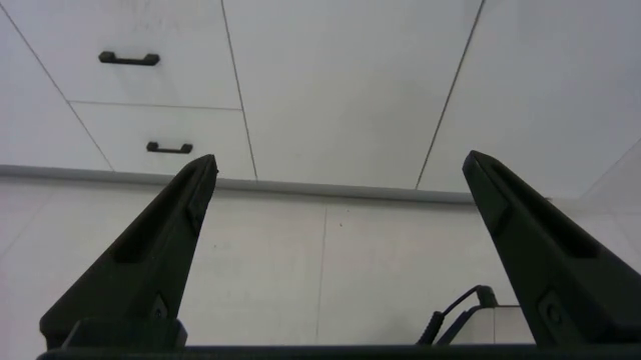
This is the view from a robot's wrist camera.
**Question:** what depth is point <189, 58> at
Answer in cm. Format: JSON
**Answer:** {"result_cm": 55.7}

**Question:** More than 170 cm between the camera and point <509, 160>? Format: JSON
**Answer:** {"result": false}

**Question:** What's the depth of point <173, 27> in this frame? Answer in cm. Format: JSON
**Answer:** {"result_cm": 51.9}

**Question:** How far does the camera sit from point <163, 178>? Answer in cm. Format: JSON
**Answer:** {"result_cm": 88.5}

